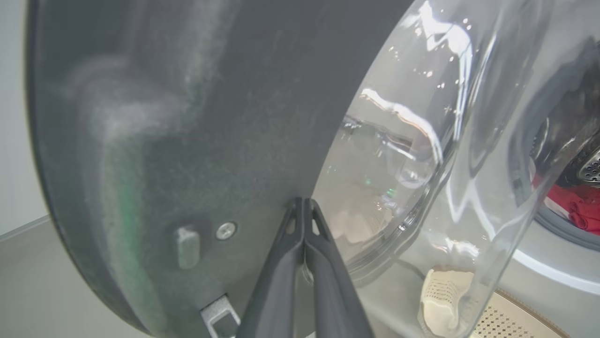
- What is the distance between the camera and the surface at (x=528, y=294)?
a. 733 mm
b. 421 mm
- b.
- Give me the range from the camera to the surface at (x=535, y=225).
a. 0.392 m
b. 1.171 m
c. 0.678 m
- a.
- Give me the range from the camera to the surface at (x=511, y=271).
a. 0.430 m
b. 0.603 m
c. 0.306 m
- a.
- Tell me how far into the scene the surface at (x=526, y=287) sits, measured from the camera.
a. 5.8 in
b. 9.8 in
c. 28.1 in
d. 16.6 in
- d.
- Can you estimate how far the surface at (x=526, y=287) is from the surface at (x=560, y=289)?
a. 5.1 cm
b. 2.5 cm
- a.
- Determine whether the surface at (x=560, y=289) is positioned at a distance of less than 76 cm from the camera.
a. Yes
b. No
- a.
